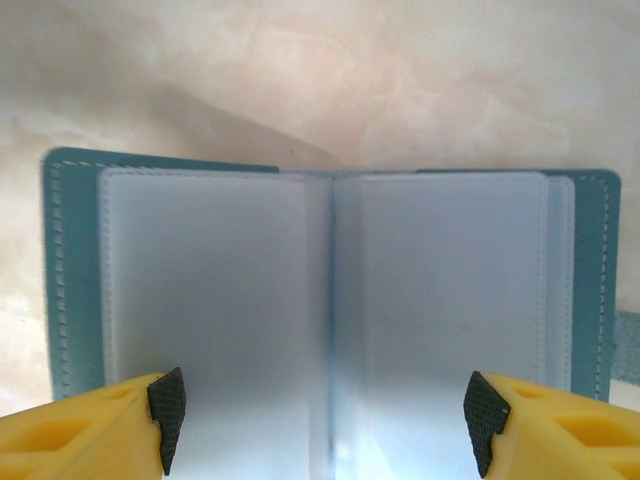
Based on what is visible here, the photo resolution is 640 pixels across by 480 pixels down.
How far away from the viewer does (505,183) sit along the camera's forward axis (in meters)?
0.109

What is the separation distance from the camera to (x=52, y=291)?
0.098 meters

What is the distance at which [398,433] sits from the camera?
11.6cm

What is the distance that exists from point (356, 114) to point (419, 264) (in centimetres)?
5.1

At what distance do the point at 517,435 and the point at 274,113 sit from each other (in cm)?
10.6

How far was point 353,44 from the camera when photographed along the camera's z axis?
0.122 metres

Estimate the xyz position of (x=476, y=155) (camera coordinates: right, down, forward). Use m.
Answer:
(0.048, -0.027, 0.121)

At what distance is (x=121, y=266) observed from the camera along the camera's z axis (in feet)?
0.325

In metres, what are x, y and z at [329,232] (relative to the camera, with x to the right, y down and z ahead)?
(0.003, -0.003, 0.114)

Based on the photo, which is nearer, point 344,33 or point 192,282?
point 192,282

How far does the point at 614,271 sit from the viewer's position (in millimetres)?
115

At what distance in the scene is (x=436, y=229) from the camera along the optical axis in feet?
0.361

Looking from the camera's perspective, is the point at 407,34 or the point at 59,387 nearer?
the point at 59,387

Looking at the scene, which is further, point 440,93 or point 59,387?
point 440,93

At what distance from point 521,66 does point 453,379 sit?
9.6 cm

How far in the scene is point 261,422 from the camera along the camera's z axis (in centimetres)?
10.6

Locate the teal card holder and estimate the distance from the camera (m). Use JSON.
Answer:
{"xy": [70, 300], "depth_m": 0.098}

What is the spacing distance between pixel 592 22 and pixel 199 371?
0.496ft
